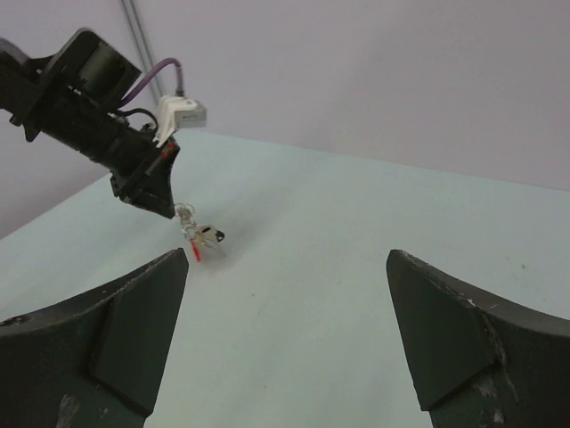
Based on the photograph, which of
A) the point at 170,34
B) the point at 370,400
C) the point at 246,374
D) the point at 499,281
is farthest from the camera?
the point at 170,34

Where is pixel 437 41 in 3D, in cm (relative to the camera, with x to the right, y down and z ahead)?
(26.0, -30.6, 60.4)

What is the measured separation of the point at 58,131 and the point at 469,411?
1.358 ft

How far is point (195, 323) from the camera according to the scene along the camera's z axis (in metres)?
0.491

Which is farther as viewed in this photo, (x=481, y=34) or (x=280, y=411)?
(x=481, y=34)

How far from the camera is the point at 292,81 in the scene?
2.616 feet

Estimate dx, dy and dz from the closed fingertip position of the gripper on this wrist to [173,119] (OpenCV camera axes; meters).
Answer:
(-0.134, -0.131, 0.257)

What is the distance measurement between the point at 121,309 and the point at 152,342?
0.026 metres

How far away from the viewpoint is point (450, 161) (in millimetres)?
721

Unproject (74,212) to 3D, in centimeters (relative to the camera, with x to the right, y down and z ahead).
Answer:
(-45.8, -0.8, 73.7)

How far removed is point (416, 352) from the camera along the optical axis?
0.382ft

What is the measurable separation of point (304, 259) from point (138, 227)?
33.8 centimetres

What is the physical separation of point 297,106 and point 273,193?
0.816 ft

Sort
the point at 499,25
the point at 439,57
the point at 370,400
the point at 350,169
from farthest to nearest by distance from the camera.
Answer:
the point at 350,169 → the point at 439,57 → the point at 499,25 → the point at 370,400

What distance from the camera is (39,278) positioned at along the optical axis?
59.3 cm

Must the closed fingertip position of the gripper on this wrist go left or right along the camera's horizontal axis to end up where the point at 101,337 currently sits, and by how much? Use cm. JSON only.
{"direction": "left", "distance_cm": 4.4}

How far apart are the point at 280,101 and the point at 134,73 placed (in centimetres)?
52.1

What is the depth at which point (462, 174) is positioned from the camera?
70.4 cm

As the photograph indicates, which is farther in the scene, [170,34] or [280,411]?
[170,34]

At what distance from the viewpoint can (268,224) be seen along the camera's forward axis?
645mm

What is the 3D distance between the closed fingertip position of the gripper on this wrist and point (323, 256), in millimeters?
423

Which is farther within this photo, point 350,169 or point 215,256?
point 350,169

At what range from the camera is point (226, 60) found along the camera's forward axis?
85.5 cm

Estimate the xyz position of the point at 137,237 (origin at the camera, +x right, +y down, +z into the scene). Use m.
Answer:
(-0.284, 0.040, 0.651)

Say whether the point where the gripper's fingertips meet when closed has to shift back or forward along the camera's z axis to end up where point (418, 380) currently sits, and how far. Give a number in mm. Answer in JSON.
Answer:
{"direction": "back", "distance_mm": 34}

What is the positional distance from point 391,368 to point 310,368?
97mm

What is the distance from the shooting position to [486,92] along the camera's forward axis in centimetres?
61.3
